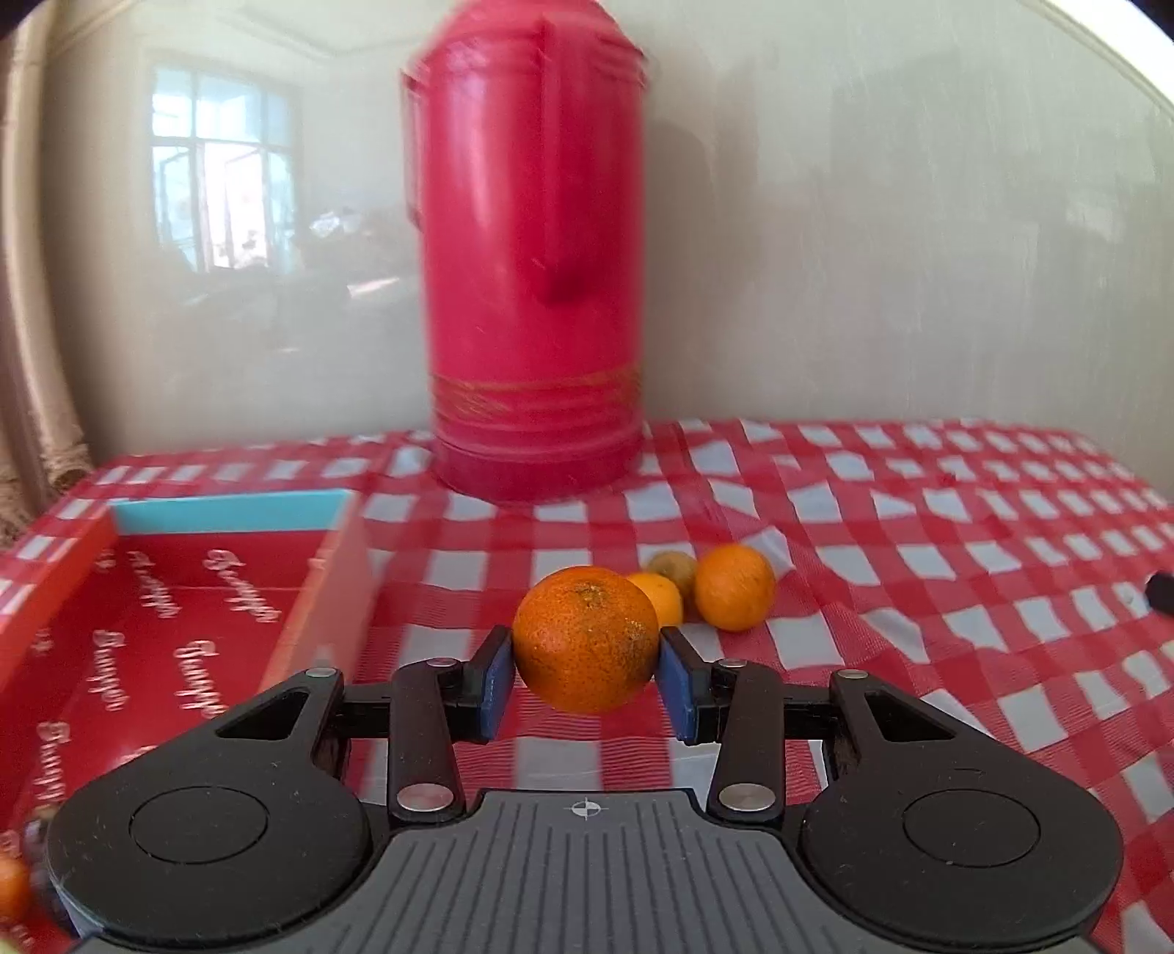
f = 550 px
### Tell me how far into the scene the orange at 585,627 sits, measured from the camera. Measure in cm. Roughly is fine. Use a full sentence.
The distance from the camera to the orange at 585,627 is 12 centimetres.

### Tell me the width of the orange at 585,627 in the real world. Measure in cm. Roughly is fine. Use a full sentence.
The estimated width of the orange at 585,627 is 4 centimetres.

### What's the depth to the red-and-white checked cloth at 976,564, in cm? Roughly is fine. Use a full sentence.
From the lens, the red-and-white checked cloth at 976,564 is about 28 centimetres away.

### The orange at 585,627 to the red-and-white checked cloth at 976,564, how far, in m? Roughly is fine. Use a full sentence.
The segment joining the orange at 585,627 and the red-and-white checked cloth at 976,564 has a length of 0.29 metres.

